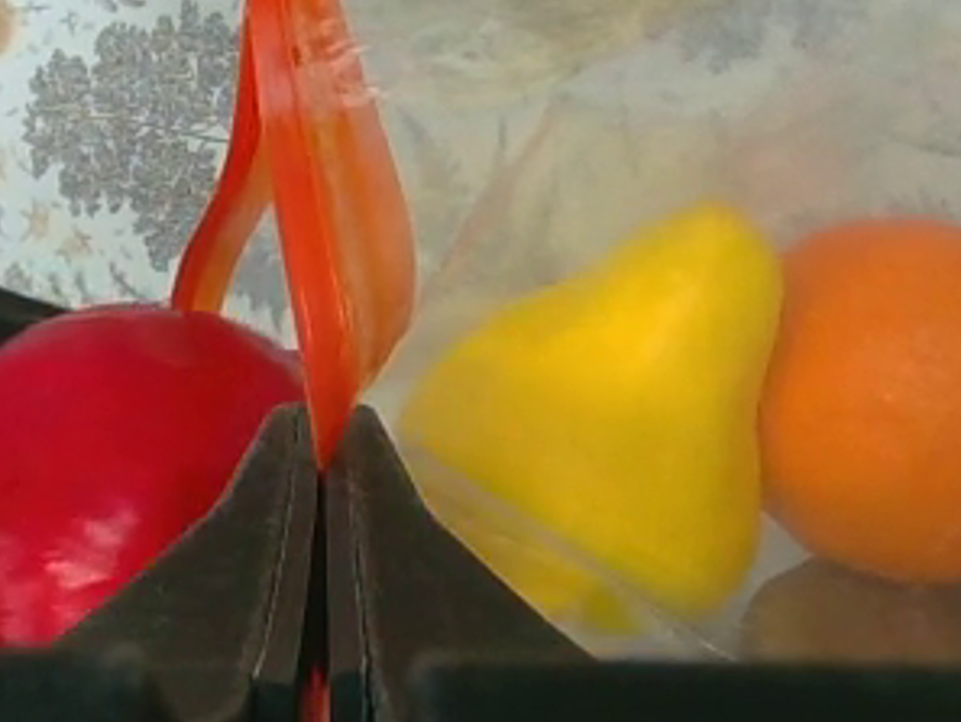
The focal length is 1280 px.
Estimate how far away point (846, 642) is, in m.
0.26
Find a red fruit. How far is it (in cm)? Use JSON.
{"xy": [101, 428], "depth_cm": 15.6}
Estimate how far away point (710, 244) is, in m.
0.25
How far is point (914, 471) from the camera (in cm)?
23.6
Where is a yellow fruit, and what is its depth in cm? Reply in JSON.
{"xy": [590, 412], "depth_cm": 23.5}
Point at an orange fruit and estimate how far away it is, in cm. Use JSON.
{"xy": [936, 403], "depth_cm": 23.5}
